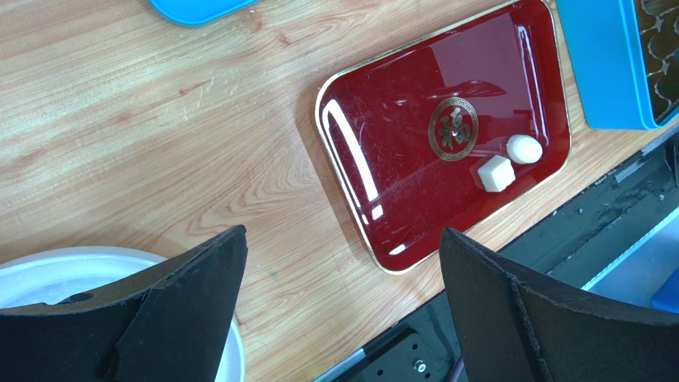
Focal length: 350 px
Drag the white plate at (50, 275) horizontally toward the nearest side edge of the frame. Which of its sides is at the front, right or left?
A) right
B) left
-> B)
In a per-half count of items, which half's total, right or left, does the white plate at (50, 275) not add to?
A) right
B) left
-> A)
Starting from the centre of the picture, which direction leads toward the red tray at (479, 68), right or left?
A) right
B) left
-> A)
